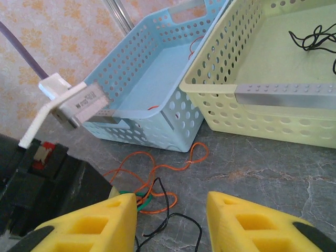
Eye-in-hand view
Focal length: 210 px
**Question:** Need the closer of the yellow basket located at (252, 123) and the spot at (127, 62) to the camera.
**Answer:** The yellow basket located at (252, 123)

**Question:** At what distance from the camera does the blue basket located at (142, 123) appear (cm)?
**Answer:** 22.4 centimeters

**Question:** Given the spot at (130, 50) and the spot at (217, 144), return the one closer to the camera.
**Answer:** The spot at (217, 144)

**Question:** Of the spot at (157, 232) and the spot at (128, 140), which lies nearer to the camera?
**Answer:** The spot at (157, 232)

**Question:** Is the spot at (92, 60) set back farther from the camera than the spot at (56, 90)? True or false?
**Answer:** True

